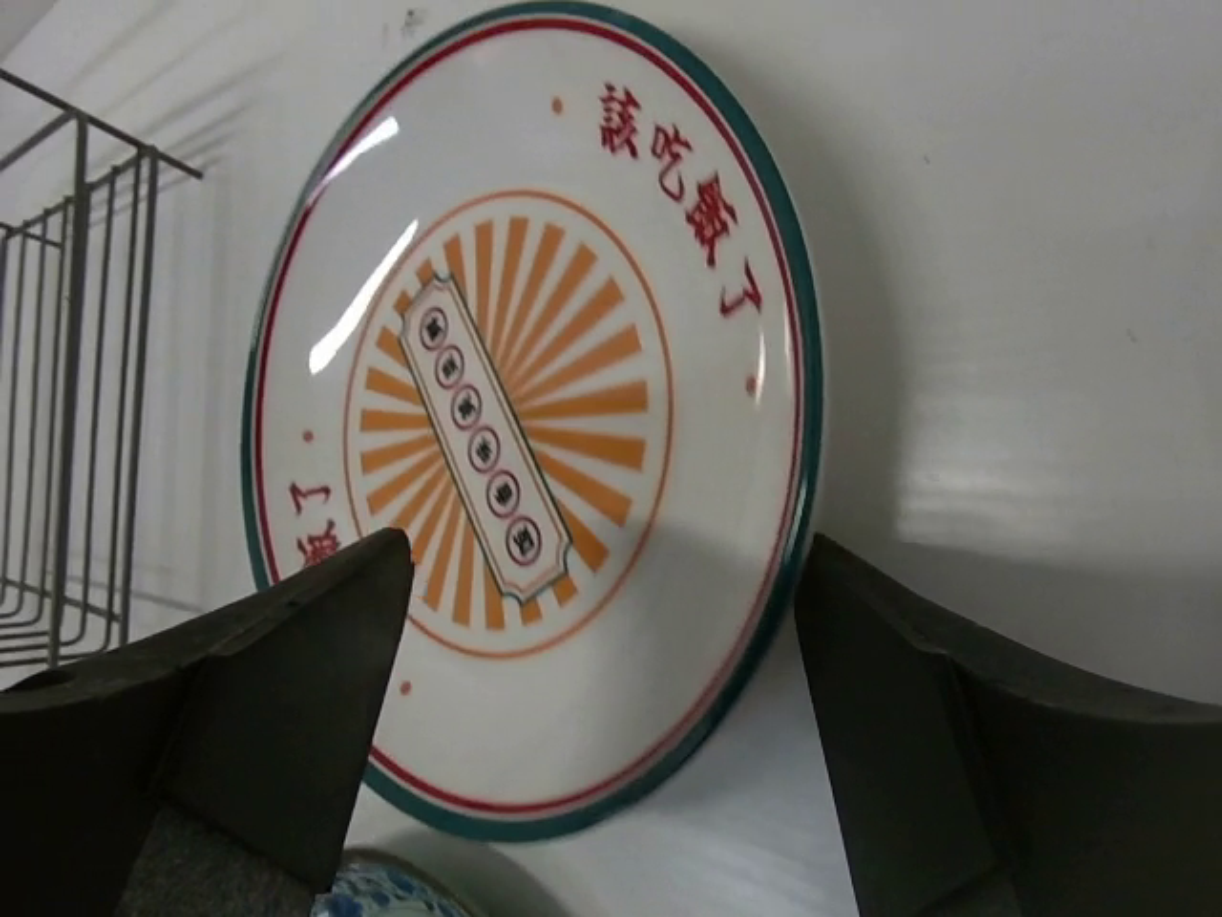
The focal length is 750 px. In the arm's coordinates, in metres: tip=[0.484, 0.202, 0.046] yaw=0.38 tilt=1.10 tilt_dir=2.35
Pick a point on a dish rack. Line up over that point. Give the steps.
Dish rack: at (96, 400)
Where the gripper would land: (668, 547)
Offset right in the image ≈ -0.359 m
Offset up in the image ≈ 0.070 m
Image right, in the arm's axes = (cos(yaw), sin(yaw)) = (cos(0.38), sin(0.38)) = (0.929, 0.371)
Image up, in the arm's axes = (-sin(yaw), cos(yaw)) = (-0.371, 0.929)
Move = offset right · image right + offset up · image up = -0.359 · (0.929, 0.371) + 0.070 · (-0.371, 0.929) = (-0.359, -0.068) m
Goal = tip + move = (0.484, 0.202) + (-0.359, -0.068) = (0.125, 0.134) m
Length of the move = √((-0.359)² + (-0.068)²) = 0.365 m
Lined up already (within 0.02 m)? 0.365 ≥ 0.02, so no
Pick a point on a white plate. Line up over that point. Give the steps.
White plate: at (537, 352)
Where the gripper would land: (668, 547)
Offset right in the image ≈ -0.038 m
Offset up in the image ≈ 0.048 m
Image right, in the arm's axes = (cos(yaw), sin(yaw)) = (cos(0.38), sin(0.38)) = (0.929, 0.371)
Image up, in the arm's axes = (-sin(yaw), cos(yaw)) = (-0.371, 0.929)
Move = offset right · image right + offset up · image up = -0.038 · (0.929, 0.371) + 0.048 · (-0.371, 0.929) = (-0.053, 0.030) m
Goal = tip + move = (0.484, 0.202) + (-0.053, 0.030) = (0.431, 0.232) m
Length of the move = √((-0.053)² + 0.030²) = 0.061 m
Lined up already (within 0.02 m)? 0.061 ≥ 0.02, so no
